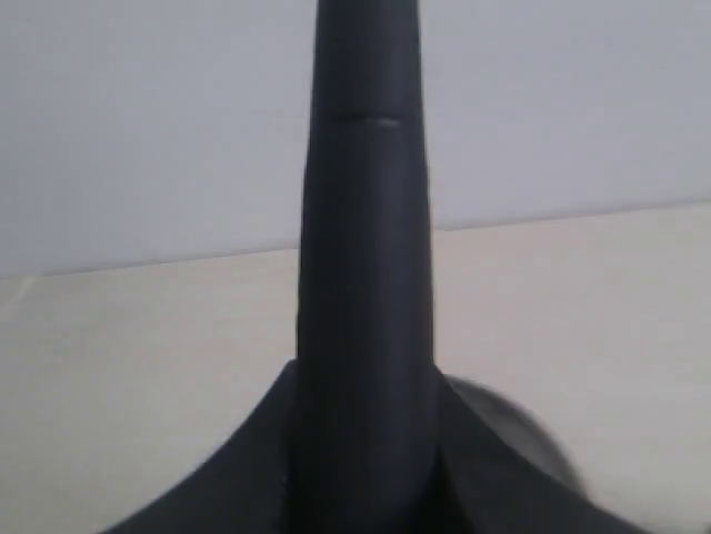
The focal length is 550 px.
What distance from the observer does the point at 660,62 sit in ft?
1.170

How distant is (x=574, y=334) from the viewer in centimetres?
38.1

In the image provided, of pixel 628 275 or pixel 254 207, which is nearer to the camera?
pixel 628 275

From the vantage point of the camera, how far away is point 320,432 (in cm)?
7.5

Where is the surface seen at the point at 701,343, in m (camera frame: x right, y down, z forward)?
(0.214, 0.061, 0.341)

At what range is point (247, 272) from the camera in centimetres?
59.9

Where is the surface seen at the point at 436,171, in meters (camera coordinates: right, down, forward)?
(0.070, -0.062, 0.469)

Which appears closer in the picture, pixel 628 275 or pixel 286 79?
pixel 628 275

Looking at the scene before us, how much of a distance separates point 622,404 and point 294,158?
12.55 inches

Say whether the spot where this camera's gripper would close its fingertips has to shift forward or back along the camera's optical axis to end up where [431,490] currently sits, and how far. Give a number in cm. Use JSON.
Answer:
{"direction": "back", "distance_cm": 5.0}

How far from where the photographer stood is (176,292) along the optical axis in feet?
2.001

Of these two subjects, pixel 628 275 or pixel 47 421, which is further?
pixel 47 421

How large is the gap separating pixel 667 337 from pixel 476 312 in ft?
0.426

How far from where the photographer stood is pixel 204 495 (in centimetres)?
6.6

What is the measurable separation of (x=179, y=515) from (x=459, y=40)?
1.211 ft

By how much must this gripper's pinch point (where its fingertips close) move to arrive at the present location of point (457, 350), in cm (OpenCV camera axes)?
(7.6, 4.6, 29.0)

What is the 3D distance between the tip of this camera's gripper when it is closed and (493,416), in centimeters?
25.1

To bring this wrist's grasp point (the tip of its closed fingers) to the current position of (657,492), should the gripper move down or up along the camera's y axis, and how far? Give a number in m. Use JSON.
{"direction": "down", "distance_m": 0.095}

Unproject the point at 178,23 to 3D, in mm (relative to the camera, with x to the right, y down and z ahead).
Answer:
(-133, -167, 418)

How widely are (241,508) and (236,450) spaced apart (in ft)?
0.040

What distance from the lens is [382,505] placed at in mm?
67

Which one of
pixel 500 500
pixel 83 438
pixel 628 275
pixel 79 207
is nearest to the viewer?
pixel 500 500

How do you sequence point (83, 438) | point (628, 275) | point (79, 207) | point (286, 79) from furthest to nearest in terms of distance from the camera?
point (79, 207) > point (83, 438) > point (286, 79) > point (628, 275)

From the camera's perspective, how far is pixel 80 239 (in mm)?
668

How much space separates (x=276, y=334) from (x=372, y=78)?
446 millimetres

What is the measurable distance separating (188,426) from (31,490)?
0.150 meters

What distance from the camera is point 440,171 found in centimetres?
46.4
